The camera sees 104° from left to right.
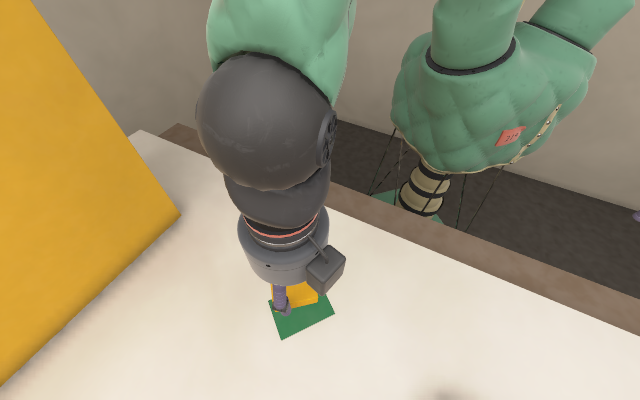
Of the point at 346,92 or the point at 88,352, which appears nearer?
the point at 88,352

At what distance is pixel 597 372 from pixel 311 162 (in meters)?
0.59

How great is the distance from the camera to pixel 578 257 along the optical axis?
53.28 inches

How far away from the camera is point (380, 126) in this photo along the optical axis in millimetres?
1974

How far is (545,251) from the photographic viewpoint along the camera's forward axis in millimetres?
1372

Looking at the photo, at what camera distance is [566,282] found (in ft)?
1.76

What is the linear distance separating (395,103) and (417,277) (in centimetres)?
51.5

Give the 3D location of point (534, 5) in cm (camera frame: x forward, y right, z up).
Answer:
(116.5, 99.4, 90.1)

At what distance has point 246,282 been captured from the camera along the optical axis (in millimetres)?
472

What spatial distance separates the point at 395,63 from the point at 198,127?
70.22 inches

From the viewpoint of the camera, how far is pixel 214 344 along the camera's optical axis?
0.41 metres

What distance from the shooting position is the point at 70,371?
38.1 cm

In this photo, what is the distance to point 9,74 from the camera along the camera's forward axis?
0.876ft

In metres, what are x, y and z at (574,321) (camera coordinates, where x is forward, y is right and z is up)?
(0.442, 0.447, -0.213)

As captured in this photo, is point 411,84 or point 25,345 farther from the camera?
point 411,84

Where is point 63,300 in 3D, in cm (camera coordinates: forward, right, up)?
(40.1, -40.9, -16.0)

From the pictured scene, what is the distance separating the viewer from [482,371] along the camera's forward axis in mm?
392

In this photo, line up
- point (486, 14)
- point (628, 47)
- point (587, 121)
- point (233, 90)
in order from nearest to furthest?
point (233, 90), point (486, 14), point (628, 47), point (587, 121)

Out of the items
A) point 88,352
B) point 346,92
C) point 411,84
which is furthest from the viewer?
point 346,92

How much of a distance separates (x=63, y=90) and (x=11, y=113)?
0.06m

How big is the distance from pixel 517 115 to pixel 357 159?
128.4 centimetres

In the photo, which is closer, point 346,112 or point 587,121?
point 587,121

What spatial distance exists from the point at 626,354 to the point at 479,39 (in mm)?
584
